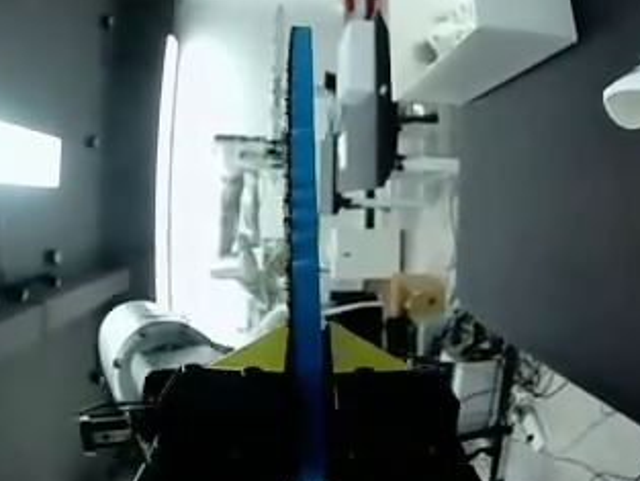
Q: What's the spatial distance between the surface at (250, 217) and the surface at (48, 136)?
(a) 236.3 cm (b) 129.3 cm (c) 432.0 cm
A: (b) 129.3 cm
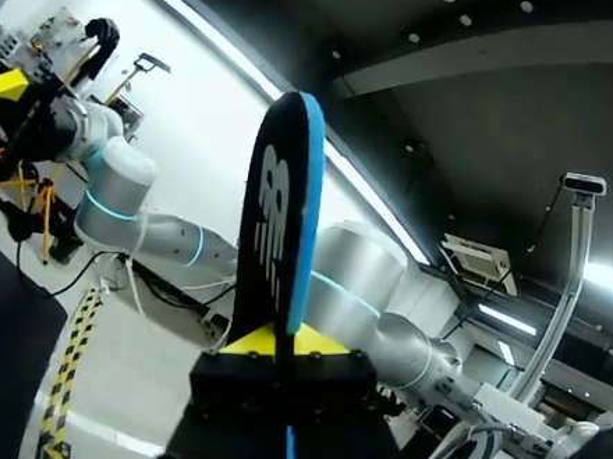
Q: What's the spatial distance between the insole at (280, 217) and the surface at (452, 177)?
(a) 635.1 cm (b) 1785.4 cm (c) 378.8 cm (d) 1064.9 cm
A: (c) 378.8 cm
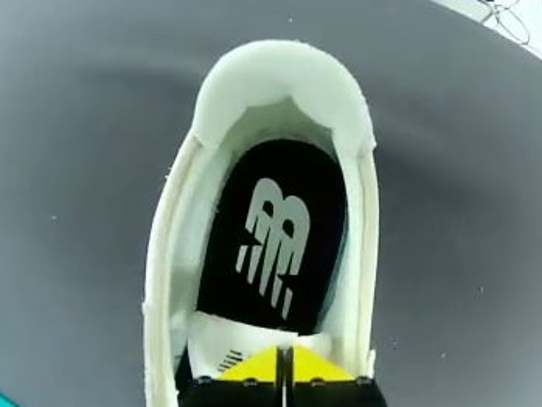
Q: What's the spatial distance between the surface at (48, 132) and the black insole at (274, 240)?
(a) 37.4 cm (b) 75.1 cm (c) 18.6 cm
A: (c) 18.6 cm
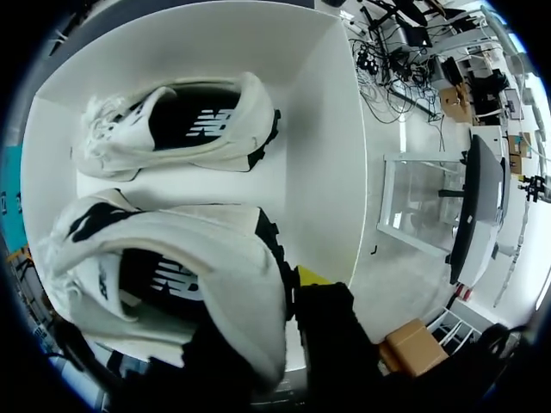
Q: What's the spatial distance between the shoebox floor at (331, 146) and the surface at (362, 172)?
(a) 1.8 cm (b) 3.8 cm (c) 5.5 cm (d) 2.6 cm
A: (b) 3.8 cm
